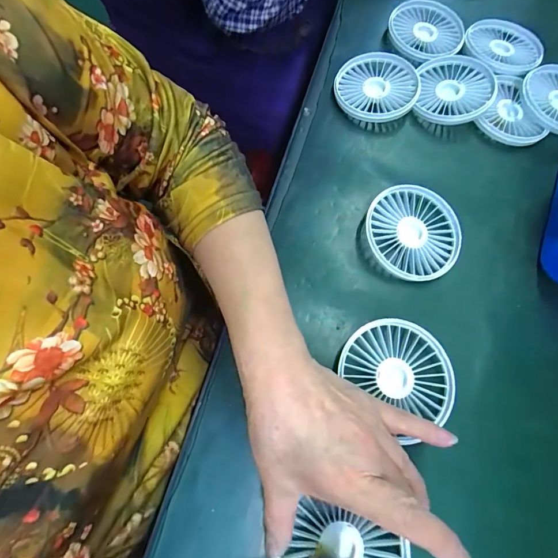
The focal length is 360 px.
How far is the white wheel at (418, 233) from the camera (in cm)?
33.0
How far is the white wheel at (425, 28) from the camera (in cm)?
43.7
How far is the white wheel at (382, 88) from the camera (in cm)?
39.5
